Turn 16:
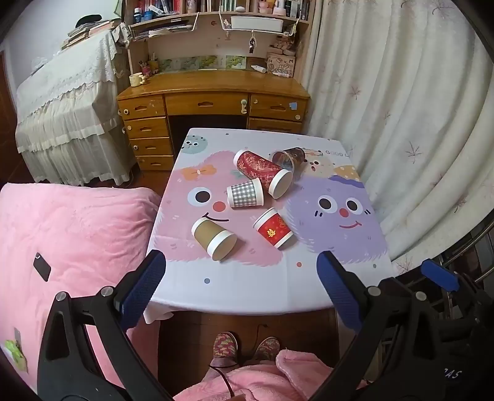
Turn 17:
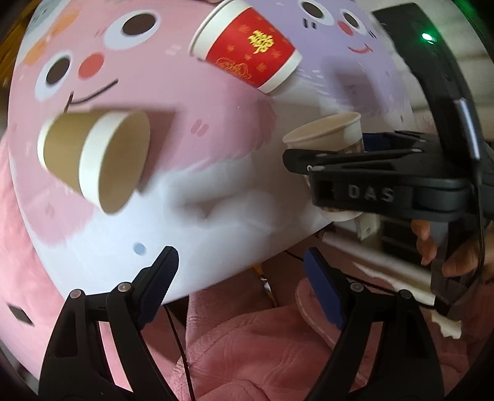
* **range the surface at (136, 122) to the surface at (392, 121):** 16.8 inches.
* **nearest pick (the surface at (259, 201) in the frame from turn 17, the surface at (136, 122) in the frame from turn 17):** The surface at (136, 122) in the frame from turn 17.
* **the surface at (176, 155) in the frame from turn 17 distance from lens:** 7.0 inches.
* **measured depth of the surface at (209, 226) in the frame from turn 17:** 7.8 inches.
